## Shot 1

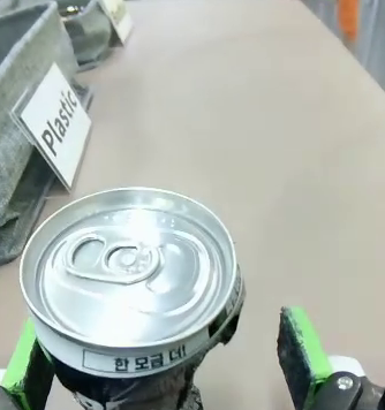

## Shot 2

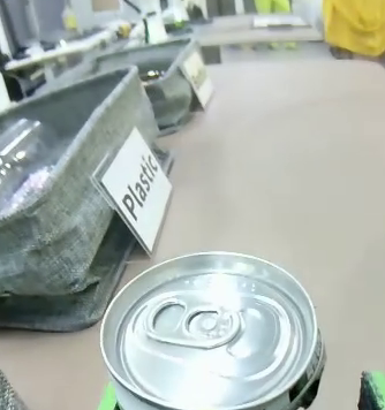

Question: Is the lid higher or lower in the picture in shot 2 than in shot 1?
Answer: Lower.

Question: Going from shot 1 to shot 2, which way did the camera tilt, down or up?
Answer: Up.

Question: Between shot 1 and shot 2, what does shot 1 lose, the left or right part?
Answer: Left.

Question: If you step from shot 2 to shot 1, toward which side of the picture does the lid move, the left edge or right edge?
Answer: Left edge.

